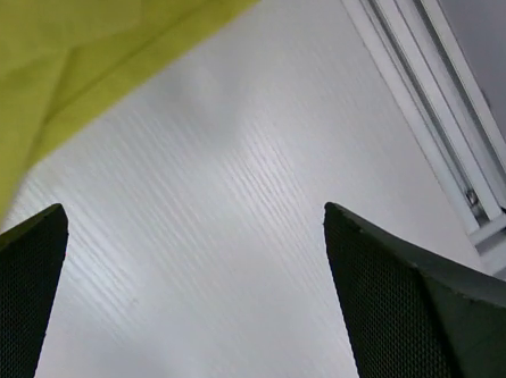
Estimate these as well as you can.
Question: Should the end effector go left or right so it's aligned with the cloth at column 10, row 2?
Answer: Left

